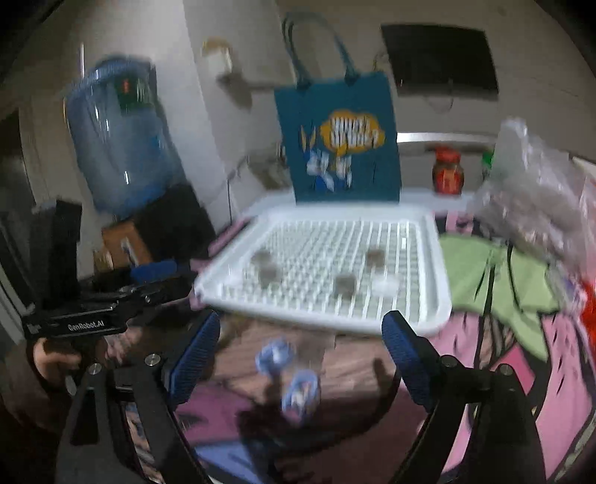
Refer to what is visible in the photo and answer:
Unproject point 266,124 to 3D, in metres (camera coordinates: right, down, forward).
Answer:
(-0.119, -0.446, 0.722)

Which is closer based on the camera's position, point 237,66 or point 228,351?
point 228,351

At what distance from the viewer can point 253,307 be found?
0.244 metres

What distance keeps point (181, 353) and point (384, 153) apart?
490mm

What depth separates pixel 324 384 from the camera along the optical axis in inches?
7.38

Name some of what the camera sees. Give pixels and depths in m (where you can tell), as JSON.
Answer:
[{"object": "red jar", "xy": [447, 175], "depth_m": 0.422}, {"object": "packets", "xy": [345, 285], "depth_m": 0.254}, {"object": "blue water bottle", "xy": [119, 134]}]

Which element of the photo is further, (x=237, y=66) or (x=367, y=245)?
(x=237, y=66)

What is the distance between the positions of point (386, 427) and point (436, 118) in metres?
1.668

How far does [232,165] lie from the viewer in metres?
0.590

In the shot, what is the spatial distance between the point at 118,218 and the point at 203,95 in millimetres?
388

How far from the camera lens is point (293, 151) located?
50.6 cm

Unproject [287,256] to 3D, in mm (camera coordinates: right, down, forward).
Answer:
(-20, 11, 362)

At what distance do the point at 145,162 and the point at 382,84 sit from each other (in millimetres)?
543

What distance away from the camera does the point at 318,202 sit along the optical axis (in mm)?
552

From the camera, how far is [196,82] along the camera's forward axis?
16.85 inches

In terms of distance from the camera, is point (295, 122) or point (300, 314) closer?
point (300, 314)

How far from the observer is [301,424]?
0.156m

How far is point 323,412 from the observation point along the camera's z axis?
16.3 centimetres
